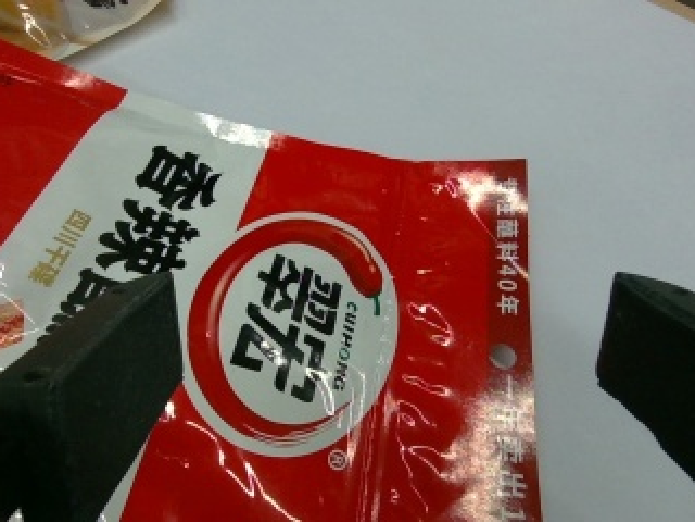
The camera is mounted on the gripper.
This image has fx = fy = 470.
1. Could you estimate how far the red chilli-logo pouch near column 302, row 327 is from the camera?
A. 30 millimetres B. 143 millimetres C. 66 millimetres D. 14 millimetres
B. 143 millimetres
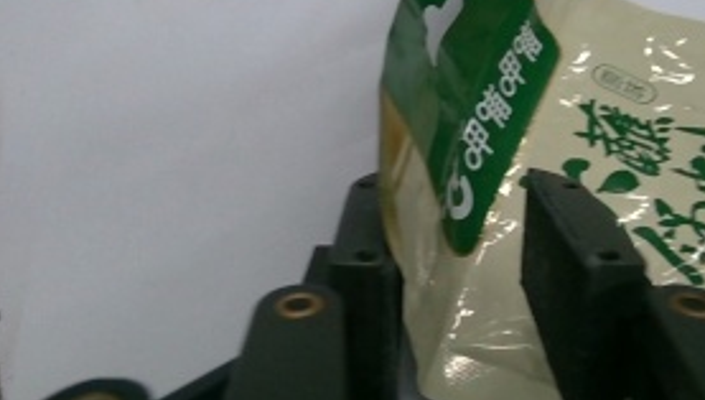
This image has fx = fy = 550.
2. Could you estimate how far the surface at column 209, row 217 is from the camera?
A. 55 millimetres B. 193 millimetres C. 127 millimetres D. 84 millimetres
C. 127 millimetres
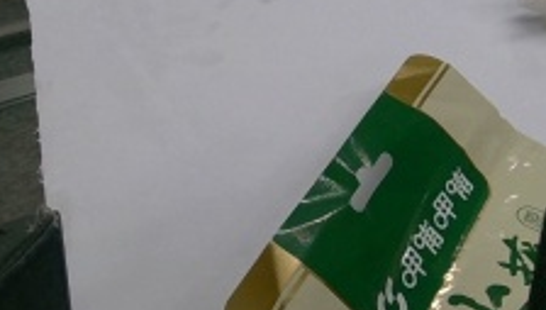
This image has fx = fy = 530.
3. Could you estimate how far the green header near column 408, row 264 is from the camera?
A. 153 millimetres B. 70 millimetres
A. 153 millimetres
